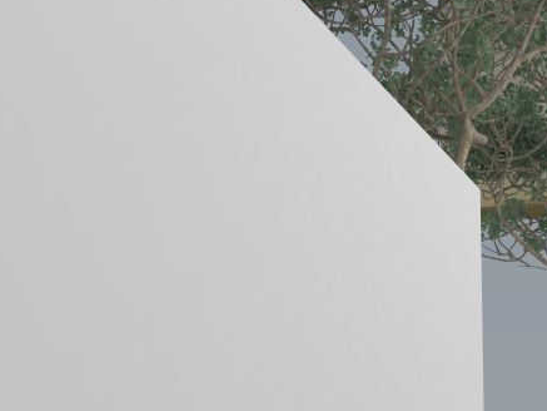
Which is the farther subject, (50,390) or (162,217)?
(162,217)

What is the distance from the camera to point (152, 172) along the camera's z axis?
94.0 inches

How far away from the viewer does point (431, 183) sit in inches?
189

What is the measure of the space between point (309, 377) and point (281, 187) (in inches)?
22.0

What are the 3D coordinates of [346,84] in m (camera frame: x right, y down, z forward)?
(0.24, -0.39, 3.72)

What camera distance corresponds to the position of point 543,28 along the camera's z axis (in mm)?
12855

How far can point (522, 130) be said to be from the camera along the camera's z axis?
46.6ft

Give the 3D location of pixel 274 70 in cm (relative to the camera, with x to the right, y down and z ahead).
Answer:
(1, -36, 311)

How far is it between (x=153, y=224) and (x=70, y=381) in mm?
464

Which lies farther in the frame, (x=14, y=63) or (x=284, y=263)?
(x=284, y=263)

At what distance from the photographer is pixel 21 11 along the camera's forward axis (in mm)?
1999

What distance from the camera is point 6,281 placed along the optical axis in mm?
1870

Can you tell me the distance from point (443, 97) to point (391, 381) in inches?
194

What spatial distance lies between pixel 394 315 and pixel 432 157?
0.99 m

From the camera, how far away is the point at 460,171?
538cm

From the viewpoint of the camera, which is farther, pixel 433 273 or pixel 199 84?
pixel 433 273

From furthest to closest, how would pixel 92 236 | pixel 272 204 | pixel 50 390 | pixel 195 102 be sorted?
1. pixel 272 204
2. pixel 195 102
3. pixel 92 236
4. pixel 50 390

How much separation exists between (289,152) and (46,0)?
3.95 ft

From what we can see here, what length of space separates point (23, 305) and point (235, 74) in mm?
1121

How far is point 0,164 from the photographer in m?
1.89

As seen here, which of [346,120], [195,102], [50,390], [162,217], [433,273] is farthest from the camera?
[433,273]

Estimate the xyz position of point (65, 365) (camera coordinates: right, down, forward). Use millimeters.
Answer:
(-372, 287, 2005)

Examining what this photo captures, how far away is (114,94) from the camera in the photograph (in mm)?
2270
